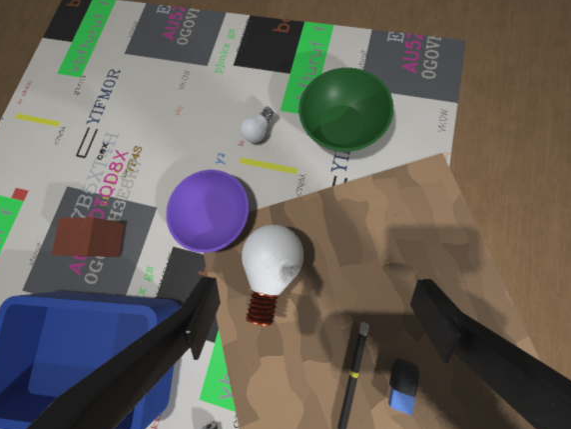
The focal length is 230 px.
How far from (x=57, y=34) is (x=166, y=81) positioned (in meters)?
0.196

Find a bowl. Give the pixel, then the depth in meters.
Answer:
(207, 211), 0.260 meters

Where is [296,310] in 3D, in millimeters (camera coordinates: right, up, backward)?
(12, -98, -230)

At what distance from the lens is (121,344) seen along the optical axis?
241 millimetres

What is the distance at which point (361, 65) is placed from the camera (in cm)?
28.3

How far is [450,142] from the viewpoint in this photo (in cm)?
25.0

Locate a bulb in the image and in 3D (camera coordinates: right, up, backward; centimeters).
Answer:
(270,269), at (-1.2, -4.6, -18.9)

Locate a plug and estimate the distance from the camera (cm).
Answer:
[403, 385], 19.3 cm

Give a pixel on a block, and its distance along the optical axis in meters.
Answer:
(88, 237), 0.233 meters

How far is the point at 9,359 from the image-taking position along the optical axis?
228 millimetres

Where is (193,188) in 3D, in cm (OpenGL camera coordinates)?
(-10.2, 2.8, -26.2)

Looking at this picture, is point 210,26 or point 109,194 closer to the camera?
point 109,194

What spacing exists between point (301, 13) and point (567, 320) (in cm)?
166.2

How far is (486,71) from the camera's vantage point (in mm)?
980

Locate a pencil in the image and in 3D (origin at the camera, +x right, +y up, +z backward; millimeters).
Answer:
(351, 381), at (61, -153, -204)

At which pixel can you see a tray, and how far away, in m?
(63, 355), 0.246 m

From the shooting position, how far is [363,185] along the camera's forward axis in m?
0.250

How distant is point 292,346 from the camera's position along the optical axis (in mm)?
223

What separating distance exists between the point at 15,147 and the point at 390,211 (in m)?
0.474

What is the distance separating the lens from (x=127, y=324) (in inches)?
9.64

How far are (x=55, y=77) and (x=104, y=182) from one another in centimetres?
18.3
